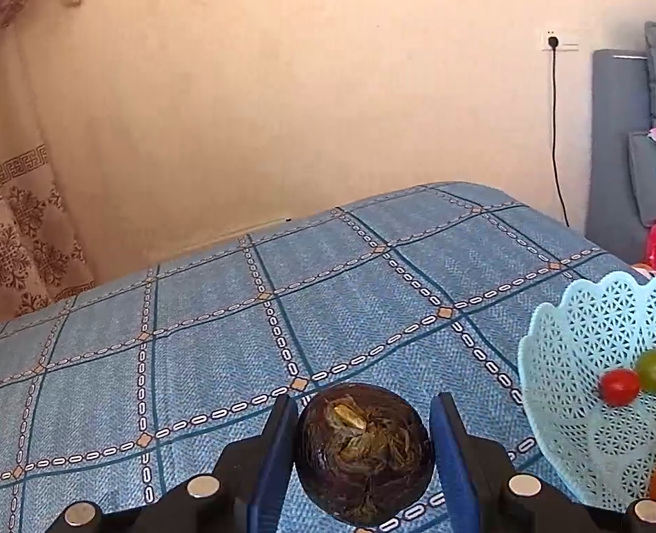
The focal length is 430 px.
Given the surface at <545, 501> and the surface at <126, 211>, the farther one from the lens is the surface at <126, 211>.
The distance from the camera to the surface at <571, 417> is 21.1 centimetres.
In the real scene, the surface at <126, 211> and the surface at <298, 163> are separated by 48.8 centimetres, point to point.
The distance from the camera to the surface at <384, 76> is 107.4 centimetres.
